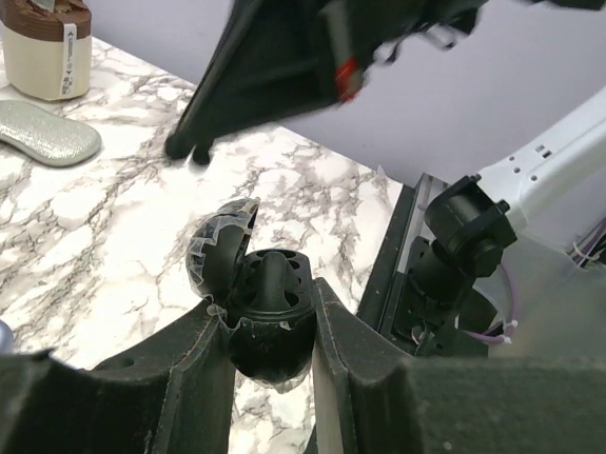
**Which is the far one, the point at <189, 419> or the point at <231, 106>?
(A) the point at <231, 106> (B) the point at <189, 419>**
A

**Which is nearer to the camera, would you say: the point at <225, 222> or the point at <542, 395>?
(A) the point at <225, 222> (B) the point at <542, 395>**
B

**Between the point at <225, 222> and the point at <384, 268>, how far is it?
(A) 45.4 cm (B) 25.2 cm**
A

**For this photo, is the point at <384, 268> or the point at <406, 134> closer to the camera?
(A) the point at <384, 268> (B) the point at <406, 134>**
A

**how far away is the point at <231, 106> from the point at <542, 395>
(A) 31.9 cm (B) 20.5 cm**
B

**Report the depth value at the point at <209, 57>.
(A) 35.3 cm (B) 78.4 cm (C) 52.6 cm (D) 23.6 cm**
B

